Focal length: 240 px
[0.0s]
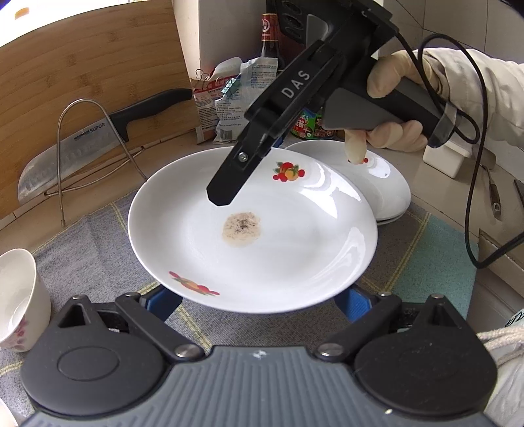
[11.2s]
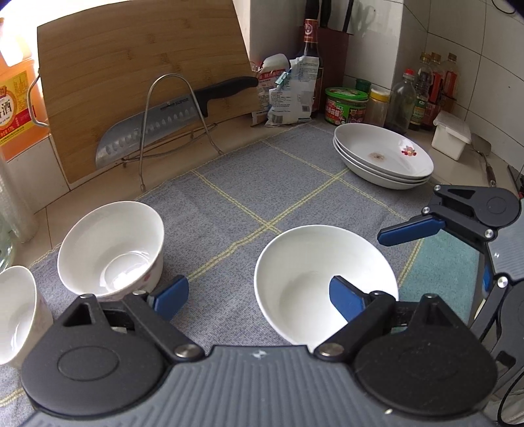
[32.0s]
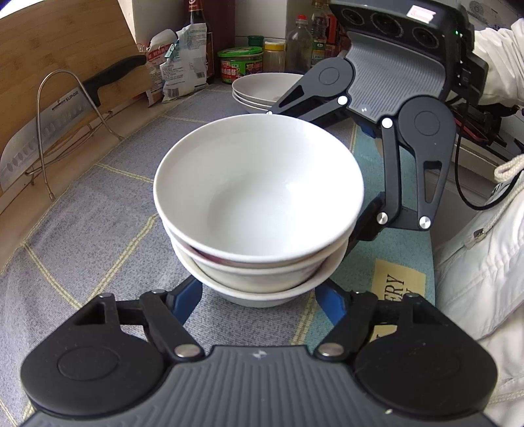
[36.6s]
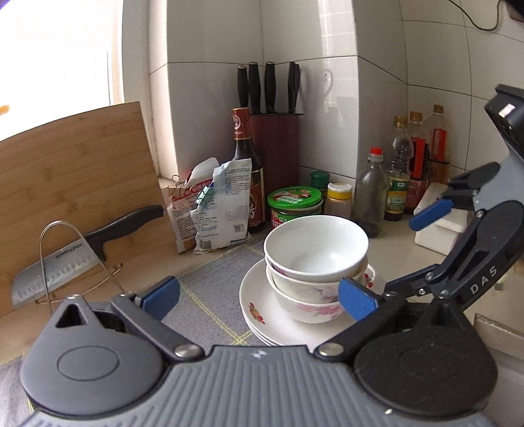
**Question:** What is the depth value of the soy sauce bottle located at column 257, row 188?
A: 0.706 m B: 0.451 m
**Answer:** B

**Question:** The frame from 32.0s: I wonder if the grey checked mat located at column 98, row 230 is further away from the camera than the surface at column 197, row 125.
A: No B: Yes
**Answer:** A

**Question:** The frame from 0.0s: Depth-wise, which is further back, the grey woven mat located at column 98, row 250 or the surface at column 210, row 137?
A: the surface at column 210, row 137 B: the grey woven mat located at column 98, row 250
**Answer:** A

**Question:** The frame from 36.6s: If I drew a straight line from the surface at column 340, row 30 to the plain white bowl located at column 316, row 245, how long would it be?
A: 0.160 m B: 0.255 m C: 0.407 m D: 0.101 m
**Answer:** C

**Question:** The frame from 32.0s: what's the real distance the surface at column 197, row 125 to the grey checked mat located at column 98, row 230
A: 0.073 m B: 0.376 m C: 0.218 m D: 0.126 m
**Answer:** C

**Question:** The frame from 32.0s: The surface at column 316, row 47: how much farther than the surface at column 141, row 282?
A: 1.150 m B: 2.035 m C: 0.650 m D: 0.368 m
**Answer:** D

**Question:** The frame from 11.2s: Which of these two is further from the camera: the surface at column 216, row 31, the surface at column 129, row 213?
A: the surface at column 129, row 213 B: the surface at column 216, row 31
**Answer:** B

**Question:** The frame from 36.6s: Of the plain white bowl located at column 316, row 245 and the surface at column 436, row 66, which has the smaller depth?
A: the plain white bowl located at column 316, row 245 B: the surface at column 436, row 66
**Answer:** A

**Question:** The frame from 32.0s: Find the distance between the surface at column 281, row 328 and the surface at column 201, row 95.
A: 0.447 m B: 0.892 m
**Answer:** A

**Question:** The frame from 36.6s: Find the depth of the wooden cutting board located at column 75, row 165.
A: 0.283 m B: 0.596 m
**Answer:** A

